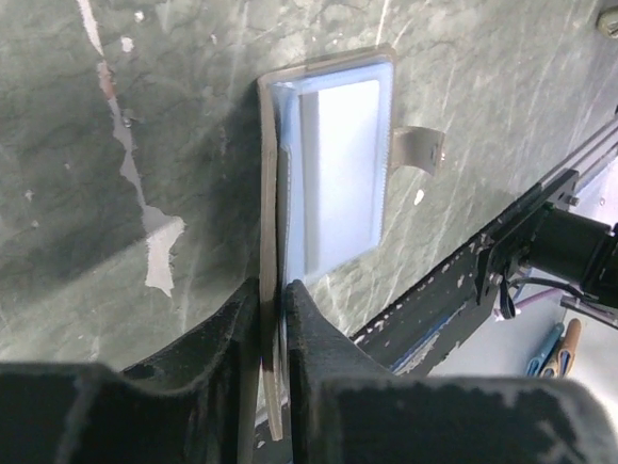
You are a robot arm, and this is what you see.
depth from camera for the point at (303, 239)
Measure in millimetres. It's about 205 millimetres away.
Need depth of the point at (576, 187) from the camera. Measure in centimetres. Approximately 56.2 centimetres.
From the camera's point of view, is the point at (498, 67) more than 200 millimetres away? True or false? True
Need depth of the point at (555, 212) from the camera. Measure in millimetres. About 451 millimetres.
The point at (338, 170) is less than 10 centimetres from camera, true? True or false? False
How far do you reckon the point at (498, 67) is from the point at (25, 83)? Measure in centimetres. The distance is about 28.3 centimetres.
